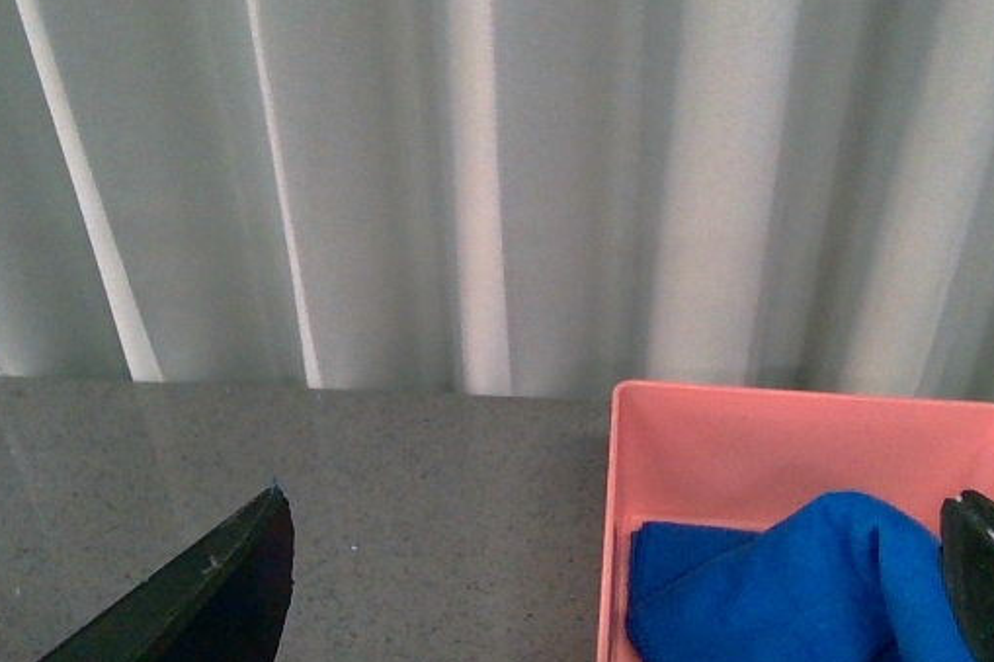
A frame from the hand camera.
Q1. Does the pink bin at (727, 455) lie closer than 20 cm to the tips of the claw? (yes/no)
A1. No.

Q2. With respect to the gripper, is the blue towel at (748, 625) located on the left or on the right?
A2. The answer is right.

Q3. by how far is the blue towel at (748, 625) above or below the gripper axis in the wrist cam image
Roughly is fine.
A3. The blue towel at (748, 625) is 27 cm down.

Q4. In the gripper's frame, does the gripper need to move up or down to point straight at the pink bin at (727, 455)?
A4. Shift down.

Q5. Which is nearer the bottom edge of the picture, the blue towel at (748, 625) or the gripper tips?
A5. The blue towel at (748, 625) is closer to the bottom edge than the gripper tips.

